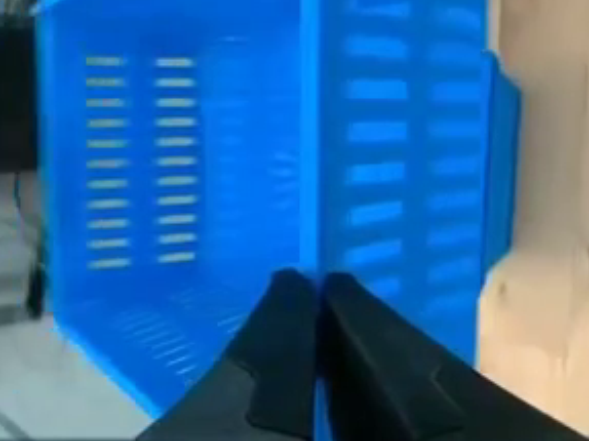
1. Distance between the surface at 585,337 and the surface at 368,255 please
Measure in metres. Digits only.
0.251
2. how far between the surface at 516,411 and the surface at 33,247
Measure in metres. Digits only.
2.628
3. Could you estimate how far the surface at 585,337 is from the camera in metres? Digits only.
0.335
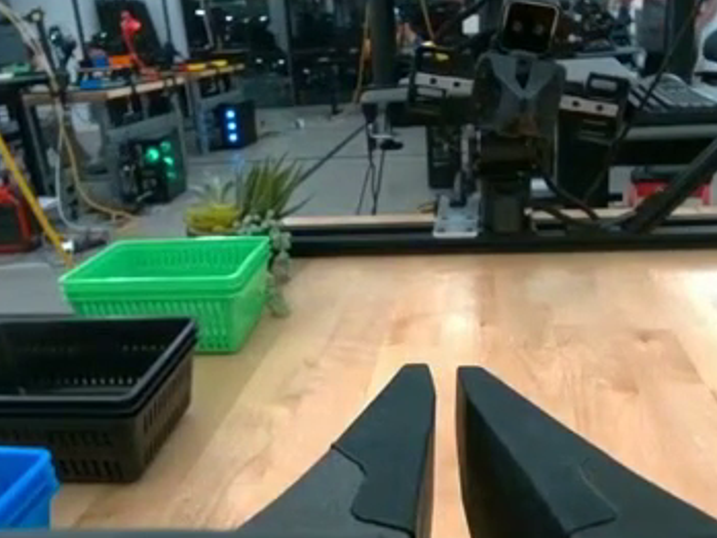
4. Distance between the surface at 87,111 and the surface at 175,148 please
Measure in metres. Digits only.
0.571
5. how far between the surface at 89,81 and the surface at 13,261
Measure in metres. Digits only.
1.216
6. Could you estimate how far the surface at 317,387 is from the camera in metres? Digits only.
0.491
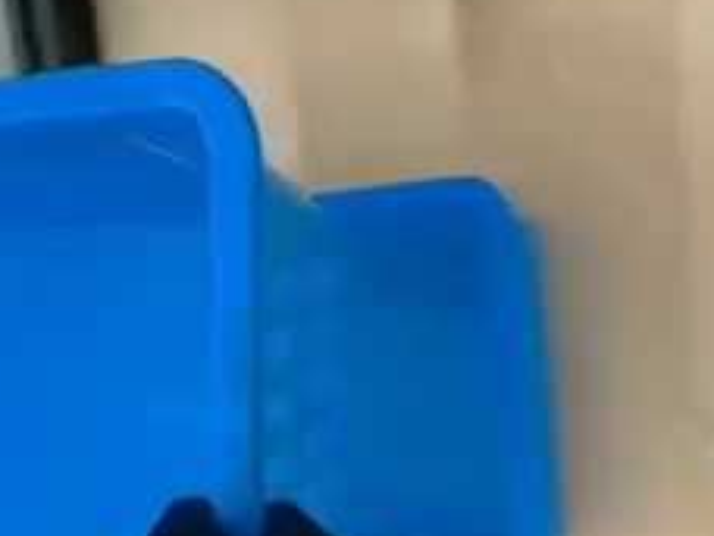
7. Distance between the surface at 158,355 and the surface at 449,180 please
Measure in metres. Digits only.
0.103
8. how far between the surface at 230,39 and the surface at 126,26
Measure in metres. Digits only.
0.037
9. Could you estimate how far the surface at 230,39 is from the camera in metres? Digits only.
0.287
